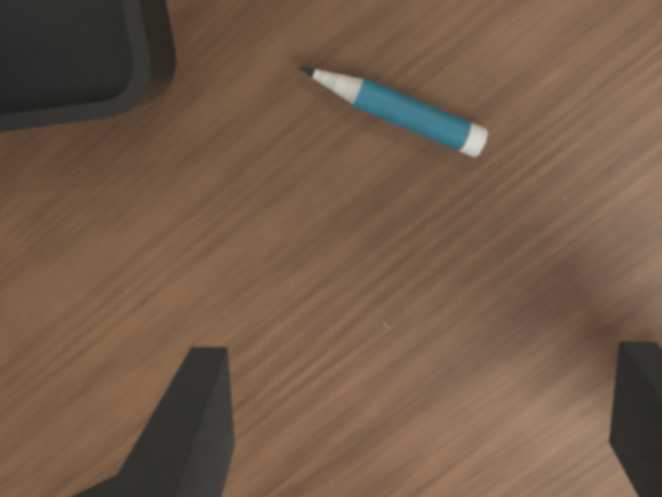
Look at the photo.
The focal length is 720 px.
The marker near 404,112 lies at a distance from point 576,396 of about 20.1 centimetres.
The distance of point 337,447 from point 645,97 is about 26.8 centimetres.
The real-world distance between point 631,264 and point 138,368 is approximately 29.1 centimetres.
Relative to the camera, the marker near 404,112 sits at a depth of 36.1 centimetres.
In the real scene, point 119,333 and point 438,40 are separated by 24.5 centimetres, point to point.
